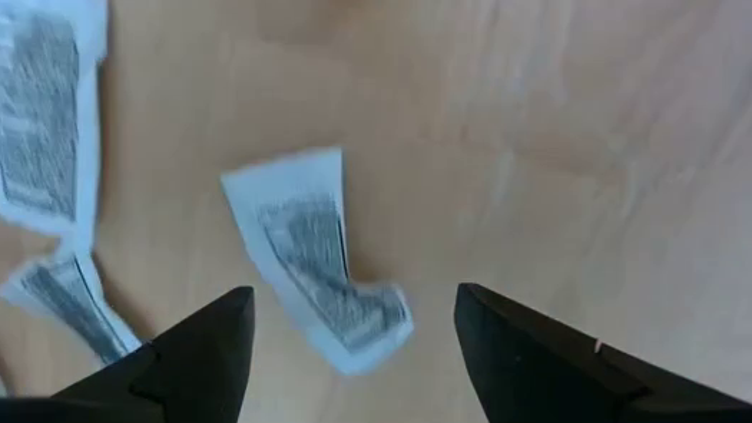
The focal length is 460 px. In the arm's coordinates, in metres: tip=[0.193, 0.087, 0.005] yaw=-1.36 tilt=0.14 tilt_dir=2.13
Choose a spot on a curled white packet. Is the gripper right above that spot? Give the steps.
Curled white packet: at (314, 255)
Spot straight below the gripper: (355, 279)
Gap right in the picture ≈ -0.010 m
Gap up in the picture ≈ 0.006 m
Picture right, in the arm's axes = (cos(yaw), sin(yaw)) = (cos(-1.36), sin(-1.36)) = (0.209, -0.978)
Picture up, in the arm's axes = (-sin(yaw), cos(yaw)) = (0.978, 0.209)
Move = gap right × picture right + gap up × picture up = -0.010 × (0.209, -0.978) + 0.006 × (0.978, 0.209) = (0.004, 0.011) m
New position = tip + move = (0.193, 0.087) + (0.004, 0.011) = (0.197, 0.098) m
Length of the move = √(0.004² + 0.011²) = 0.012 m
Lined up (within 0.02 m)? 0.012 < 0.02, so yes
